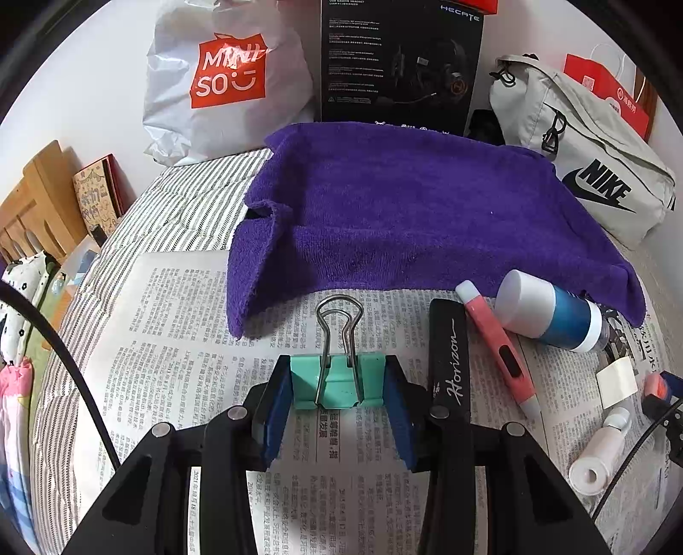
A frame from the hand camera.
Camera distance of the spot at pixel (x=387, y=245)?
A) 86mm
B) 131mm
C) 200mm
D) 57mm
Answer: B
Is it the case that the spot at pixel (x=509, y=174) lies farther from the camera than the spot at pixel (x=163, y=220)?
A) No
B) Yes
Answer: B
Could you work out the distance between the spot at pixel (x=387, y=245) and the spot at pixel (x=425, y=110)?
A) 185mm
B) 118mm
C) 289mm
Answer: C
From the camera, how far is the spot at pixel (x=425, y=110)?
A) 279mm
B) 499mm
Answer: A
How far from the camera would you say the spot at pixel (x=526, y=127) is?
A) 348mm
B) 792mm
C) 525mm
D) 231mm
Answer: D
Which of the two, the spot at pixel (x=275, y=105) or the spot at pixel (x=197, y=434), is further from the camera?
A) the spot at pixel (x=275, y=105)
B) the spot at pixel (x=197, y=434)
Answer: A
